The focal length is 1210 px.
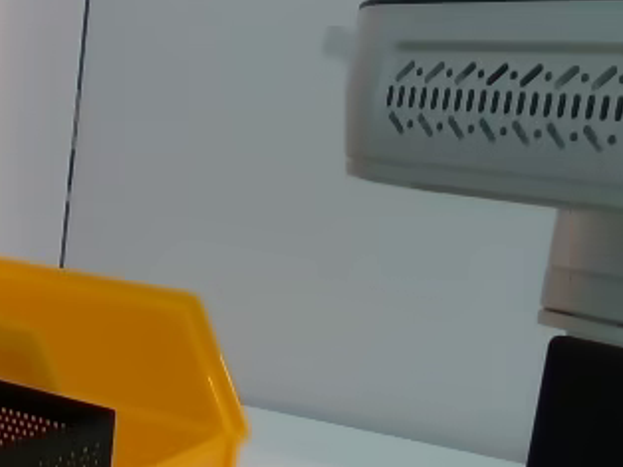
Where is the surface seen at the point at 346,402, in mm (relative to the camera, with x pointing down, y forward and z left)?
(118, 847, -24)

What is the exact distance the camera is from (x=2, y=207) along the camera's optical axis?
819 millimetres

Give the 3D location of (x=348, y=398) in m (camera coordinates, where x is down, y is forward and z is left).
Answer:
(0.115, 0.847, -0.025)

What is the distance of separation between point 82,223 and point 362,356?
0.230 m

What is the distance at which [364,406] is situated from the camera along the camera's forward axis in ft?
2.771

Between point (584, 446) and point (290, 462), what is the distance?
1.536ft

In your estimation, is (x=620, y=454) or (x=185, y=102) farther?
(x=185, y=102)

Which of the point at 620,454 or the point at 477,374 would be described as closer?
the point at 620,454

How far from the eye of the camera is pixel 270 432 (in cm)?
79.4

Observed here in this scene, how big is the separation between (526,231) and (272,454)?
0.731 feet

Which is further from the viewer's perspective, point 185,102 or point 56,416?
point 185,102

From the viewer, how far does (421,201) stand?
0.821 metres

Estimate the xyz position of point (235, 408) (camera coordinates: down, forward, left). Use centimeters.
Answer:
(8.1, 55.8, 3.5)

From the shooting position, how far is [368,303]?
0.838 m

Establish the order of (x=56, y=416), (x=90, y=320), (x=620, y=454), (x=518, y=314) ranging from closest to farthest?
(x=620, y=454)
(x=56, y=416)
(x=90, y=320)
(x=518, y=314)

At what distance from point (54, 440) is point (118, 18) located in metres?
0.560

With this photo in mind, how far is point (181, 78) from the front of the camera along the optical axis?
0.858 m

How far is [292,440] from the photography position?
783mm

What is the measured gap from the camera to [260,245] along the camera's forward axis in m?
0.854

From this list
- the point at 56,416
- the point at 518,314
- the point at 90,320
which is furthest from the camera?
the point at 518,314

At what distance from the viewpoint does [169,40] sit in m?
0.858

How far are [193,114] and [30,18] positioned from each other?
131 millimetres

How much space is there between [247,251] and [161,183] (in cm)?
8.0
